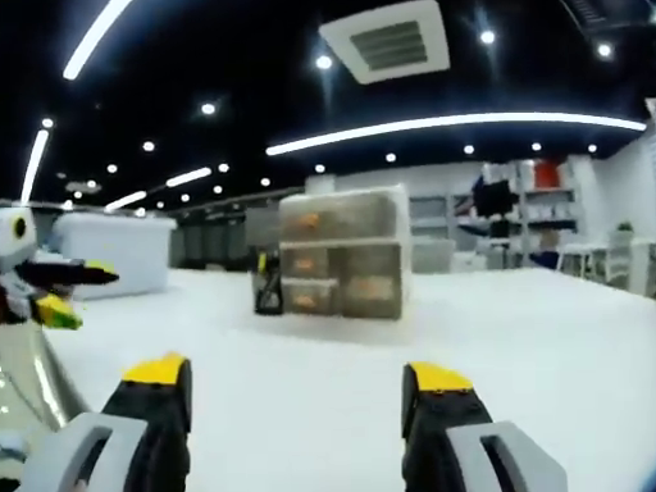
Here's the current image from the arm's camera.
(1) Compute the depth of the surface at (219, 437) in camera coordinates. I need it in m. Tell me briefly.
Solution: Its depth is about 0.15 m.
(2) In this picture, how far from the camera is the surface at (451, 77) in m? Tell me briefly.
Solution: Somewhere near 2.53 m.
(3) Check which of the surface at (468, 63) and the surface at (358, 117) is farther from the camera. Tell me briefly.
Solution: The surface at (358, 117), it's more distant.
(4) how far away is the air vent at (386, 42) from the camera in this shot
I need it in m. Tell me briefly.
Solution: About 1.70 m.
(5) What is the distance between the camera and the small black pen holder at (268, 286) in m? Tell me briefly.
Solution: The depth is 0.55 m.
